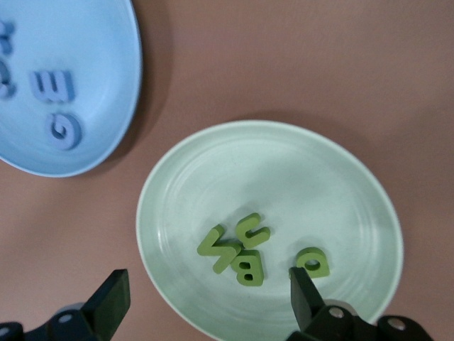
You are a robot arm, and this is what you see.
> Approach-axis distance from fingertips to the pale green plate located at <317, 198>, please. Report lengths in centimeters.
Approximately 4.4 centimeters.
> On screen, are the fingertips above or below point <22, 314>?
Above.
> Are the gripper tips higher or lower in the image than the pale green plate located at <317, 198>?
Lower.
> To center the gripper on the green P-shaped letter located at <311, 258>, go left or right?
Right.
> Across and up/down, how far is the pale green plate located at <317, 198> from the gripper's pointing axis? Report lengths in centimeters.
7.8 centimeters right and 3.5 centimeters up.
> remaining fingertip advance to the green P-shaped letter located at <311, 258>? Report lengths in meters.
Approximately 0.048 meters.
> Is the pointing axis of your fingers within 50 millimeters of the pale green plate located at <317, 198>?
No.
